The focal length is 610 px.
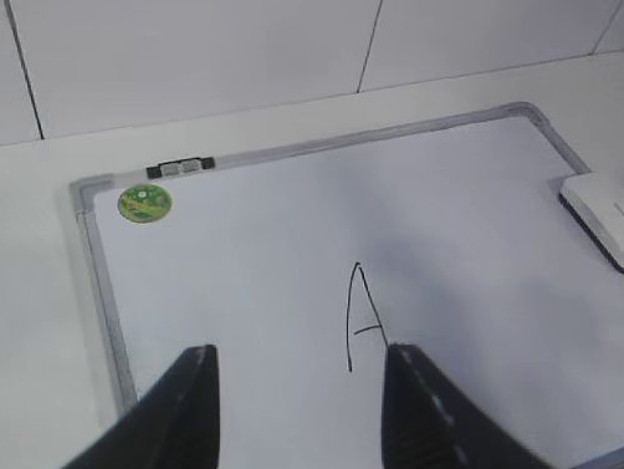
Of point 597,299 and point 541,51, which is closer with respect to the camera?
point 597,299

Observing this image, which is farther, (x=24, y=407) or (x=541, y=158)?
(x=541, y=158)

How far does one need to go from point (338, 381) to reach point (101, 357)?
207 mm

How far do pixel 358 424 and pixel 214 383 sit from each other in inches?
17.01

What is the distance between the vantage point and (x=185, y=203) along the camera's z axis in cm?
63.9

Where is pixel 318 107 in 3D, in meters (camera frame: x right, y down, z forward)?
(0.008, -0.159, 0.764)

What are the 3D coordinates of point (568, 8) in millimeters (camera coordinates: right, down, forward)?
(332, -293, 808)

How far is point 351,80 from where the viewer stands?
30.22 inches

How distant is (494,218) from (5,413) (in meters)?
0.52

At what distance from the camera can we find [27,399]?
0.49m

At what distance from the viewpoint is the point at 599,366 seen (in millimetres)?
587

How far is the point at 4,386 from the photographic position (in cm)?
49.9

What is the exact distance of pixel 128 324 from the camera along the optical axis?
54.5cm

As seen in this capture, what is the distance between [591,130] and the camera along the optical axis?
80.6 centimetres

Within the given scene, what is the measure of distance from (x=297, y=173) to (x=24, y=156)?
0.975 feet

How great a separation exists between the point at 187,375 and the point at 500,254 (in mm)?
596

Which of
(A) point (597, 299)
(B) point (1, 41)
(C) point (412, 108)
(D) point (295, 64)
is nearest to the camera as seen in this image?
(B) point (1, 41)

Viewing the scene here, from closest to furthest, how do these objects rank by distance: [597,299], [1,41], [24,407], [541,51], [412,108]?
[24,407] < [1,41] < [597,299] < [412,108] < [541,51]

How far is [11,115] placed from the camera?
2.065 ft

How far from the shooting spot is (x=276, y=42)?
680 millimetres

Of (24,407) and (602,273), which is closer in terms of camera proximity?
(24,407)

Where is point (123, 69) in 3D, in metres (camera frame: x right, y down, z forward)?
(-0.197, -0.173, 0.635)

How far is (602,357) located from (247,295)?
1.115 feet
